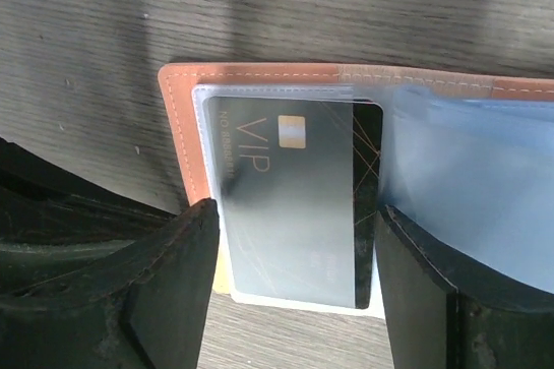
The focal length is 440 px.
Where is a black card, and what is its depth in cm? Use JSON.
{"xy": [294, 146], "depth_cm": 13.9}
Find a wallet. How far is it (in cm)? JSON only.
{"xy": [525, 121], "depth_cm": 11.7}
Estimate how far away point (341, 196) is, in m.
0.143
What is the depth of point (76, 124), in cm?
17.2
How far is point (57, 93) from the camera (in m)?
0.167
